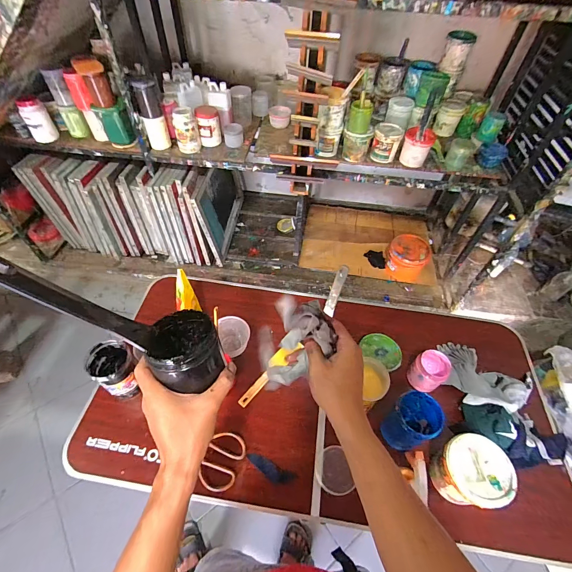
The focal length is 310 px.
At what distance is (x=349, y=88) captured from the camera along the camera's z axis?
124.0 cm

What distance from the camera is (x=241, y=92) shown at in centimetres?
146.1

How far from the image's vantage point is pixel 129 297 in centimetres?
185.8

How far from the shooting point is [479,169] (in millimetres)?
1313

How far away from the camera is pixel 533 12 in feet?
2.789

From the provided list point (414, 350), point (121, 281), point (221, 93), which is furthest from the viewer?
point (121, 281)

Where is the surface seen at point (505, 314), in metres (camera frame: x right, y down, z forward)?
(1.222, 0.158, 1.720)

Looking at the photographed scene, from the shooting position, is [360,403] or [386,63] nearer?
[360,403]

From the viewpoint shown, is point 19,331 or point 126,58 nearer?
point 126,58

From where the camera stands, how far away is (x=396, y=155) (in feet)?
4.592

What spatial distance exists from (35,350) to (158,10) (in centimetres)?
171.3

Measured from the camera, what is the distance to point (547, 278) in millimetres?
1740

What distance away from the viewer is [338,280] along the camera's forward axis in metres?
0.739

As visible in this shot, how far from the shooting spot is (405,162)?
1.381 metres

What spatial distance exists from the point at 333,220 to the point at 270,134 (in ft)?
2.731

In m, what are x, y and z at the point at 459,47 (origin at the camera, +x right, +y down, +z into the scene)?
(0.760, -1.041, 1.352)

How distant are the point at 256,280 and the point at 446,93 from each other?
132.8cm

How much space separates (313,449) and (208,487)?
0.250 metres

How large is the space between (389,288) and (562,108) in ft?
3.339

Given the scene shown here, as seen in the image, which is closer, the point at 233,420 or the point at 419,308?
the point at 233,420

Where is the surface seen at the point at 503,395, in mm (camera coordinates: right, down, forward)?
(536, 269, 761)

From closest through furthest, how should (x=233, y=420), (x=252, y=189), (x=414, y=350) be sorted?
1. (x=233, y=420)
2. (x=414, y=350)
3. (x=252, y=189)

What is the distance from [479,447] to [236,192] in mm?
1936
